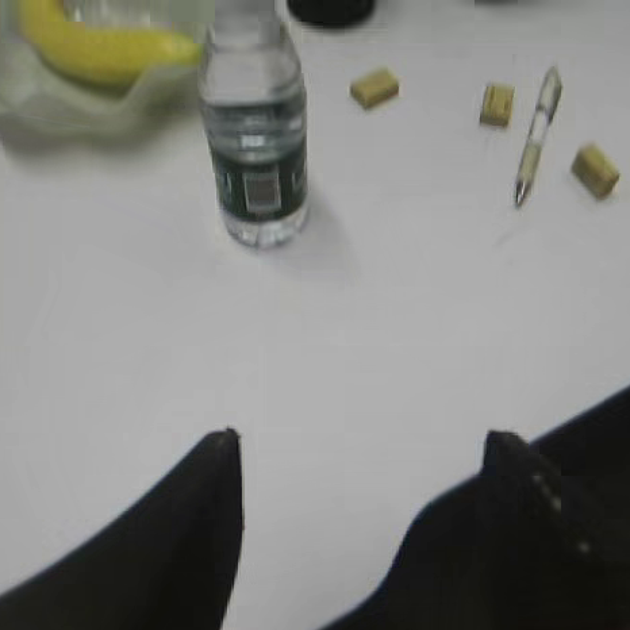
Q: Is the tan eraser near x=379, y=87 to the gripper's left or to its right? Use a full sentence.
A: The tan eraser near x=379, y=87 lies to the gripper's right.
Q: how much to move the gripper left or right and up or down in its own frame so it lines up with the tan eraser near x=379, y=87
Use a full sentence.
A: In the gripper frame, pointing the fingers straight at the tan eraser near x=379, y=87 calls for a shift of 2.0 centimeters right and 4.4 centimeters up.
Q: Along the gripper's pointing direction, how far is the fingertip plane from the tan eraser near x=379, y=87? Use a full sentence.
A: Depth-wise, along the approach, the tan eraser near x=379, y=87 lies in front of the fingers by 42.8 centimeters.
